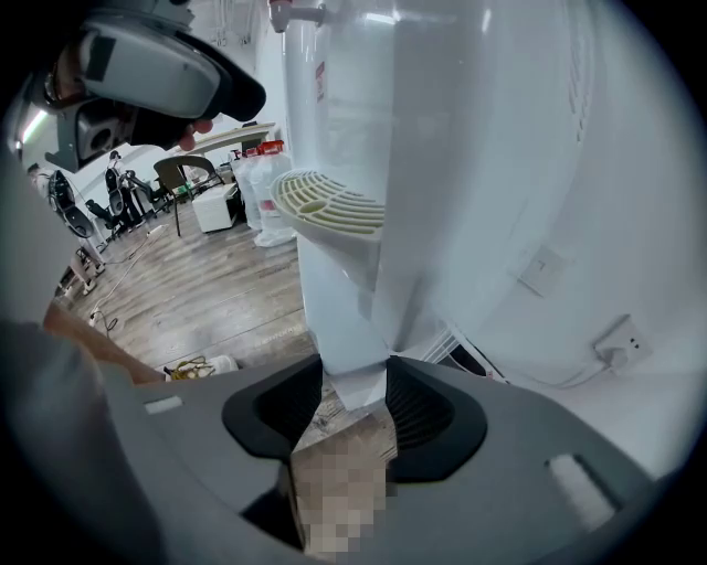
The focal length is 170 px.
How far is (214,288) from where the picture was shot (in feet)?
2.09

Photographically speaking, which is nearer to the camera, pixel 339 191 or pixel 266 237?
pixel 339 191

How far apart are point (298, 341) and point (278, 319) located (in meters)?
0.12

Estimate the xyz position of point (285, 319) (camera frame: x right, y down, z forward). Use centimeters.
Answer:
(-23.7, 15.0, 54.0)

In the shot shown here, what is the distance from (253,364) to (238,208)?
4.281 feet

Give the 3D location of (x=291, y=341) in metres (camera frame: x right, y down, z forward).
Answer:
(-0.198, 0.205, 0.483)

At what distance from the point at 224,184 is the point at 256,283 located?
47.10 inches

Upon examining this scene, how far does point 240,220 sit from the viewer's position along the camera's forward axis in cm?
118.0

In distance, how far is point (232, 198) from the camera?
0.99 m

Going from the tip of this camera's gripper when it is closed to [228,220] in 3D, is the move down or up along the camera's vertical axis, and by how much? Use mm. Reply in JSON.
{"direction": "up", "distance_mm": 464}

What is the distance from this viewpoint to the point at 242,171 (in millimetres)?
784

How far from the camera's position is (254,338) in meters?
0.48

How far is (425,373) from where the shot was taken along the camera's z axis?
67mm

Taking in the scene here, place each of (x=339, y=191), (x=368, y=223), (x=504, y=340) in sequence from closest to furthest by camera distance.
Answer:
(x=368, y=223)
(x=339, y=191)
(x=504, y=340)

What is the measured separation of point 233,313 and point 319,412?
0.47m

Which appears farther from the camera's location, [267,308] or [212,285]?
[212,285]

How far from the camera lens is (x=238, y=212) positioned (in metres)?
1.18

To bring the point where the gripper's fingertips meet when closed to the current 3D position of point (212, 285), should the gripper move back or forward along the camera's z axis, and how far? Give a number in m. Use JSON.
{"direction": "forward", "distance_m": 0.548}

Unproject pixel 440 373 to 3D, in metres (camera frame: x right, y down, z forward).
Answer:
(0.039, 0.045, 0.065)

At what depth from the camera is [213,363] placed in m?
0.35

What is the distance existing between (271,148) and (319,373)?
941mm

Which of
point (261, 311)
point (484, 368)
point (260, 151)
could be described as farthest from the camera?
point (260, 151)

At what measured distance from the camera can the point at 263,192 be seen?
2.368 ft

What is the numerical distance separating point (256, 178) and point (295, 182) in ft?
2.52

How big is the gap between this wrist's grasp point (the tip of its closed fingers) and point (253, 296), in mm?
646

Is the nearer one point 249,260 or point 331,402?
point 331,402

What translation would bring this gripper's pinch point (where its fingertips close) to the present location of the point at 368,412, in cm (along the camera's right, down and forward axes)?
(4.1, 27.9, 23.3)
